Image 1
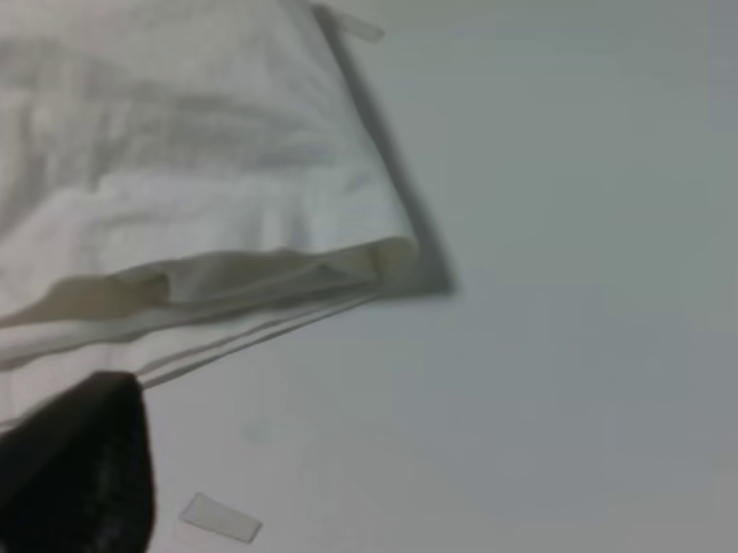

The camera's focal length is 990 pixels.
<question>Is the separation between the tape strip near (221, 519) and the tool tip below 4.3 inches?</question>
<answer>No.</answer>
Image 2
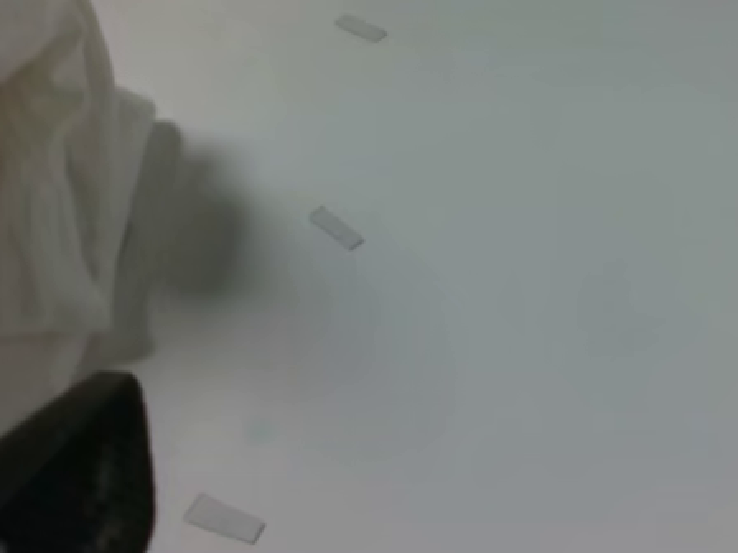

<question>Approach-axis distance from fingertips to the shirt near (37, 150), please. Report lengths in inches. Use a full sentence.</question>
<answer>The forward offset of the shirt near (37, 150) from the gripper's fingertips along the gripper's axis is 8.4 inches.</answer>
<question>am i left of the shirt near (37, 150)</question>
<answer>No.</answer>
